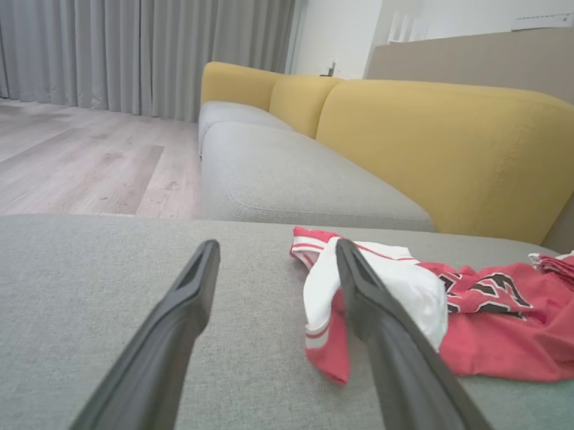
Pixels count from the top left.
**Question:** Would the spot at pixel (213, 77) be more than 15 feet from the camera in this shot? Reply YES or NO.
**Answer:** NO

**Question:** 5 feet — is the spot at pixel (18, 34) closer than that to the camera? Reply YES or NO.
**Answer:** NO

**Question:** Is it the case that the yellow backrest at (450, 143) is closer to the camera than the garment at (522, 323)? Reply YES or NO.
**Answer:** NO

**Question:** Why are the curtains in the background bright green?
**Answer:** They aren't green; they're grey.

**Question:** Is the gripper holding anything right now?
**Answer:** No, it doesn't appear to be holding anything.

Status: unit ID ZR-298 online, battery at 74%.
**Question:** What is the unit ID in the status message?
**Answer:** ZR-298

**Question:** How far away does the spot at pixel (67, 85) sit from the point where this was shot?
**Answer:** About 9.4 feet from the camera.

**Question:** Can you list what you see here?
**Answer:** A grey and yellow sofa, red and white clothing, curtains, a wood-look floor and gripper fingers.

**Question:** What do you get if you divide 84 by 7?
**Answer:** Dividing 84 by 7 gives 12.

